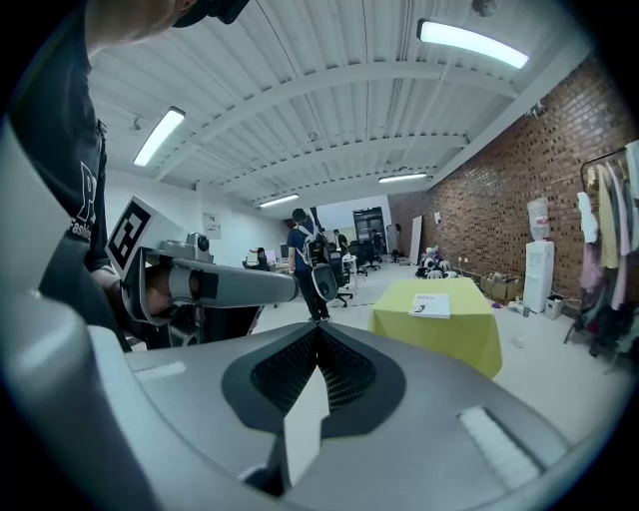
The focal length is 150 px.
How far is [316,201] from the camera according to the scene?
474.2cm

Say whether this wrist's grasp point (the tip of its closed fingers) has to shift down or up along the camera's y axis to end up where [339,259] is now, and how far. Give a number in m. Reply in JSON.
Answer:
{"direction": "down", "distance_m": 0.130}

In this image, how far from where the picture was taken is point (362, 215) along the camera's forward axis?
6147 millimetres

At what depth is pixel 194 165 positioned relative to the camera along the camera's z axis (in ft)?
7.005

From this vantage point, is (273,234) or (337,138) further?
(273,234)

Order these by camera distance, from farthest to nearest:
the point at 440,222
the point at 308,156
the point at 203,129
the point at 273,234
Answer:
the point at 273,234 > the point at 440,222 > the point at 308,156 > the point at 203,129

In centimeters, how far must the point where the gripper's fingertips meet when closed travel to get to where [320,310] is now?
216.5

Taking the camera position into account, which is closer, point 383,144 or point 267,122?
point 267,122

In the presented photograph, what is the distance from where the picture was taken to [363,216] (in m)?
6.106

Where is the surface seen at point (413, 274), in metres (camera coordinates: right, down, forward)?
(2.580, 0.710, 3.735)

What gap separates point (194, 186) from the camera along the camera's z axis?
2.693m

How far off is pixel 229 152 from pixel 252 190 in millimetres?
1850

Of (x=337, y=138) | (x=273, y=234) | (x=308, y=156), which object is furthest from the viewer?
(x=273, y=234)

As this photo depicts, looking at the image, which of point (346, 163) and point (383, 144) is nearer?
point (383, 144)

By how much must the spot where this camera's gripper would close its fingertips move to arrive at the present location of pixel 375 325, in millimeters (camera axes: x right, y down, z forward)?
(318, 374, 652)

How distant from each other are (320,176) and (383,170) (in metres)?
1.702

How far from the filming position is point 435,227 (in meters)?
3.928

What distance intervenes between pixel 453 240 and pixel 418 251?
1.789 m

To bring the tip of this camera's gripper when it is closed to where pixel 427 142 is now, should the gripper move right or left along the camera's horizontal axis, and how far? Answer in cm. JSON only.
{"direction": "right", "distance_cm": 210.8}

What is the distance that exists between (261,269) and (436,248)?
191.28 inches

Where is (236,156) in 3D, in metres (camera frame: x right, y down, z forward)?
(-1.528, -1.696, 2.284)

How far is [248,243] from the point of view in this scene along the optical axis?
4200 millimetres

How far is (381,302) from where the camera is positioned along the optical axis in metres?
0.819

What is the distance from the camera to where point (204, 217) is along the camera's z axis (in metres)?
2.752

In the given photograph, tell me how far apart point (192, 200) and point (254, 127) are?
216.9cm

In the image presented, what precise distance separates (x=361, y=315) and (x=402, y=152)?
339.2 centimetres

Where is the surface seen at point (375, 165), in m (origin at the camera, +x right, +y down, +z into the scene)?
(1.373, -2.072, 3.311)
